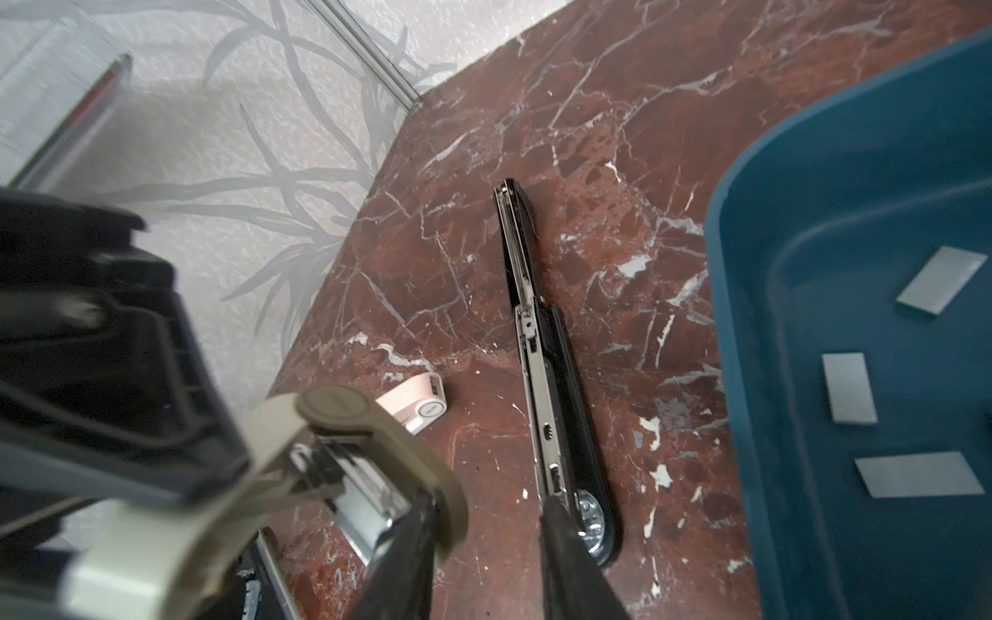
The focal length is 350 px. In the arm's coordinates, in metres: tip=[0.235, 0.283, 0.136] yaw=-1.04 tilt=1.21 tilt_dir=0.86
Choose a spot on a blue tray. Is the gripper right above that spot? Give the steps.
Blue tray: pixel (863, 186)
Going straight down, the gripper lands at: (644, 539)
Gap right in the image ≈ 0.138 m
Gap up in the image ≈ 0.118 m
Image right, in the arm's axes = (cos(yaw), sin(yaw)) = (cos(-1.04), sin(-1.04)) = (0.506, -0.862)
Image up, in the arm's axes = (-sin(yaw), cos(yaw)) = (0.862, 0.506)
Move = gap right × image right + gap up × image up = 0.138 × (0.506, -0.862) + 0.118 × (0.862, 0.506) = (0.172, -0.059) m
Goal = tip + move = (0.235, 0.283) + (0.172, -0.059) = (0.407, 0.224) m
Distance to move = √(0.172² + (-0.059)²) = 0.182 m
Lined up (within 0.02 m)? 0.182 ≥ 0.02, so no
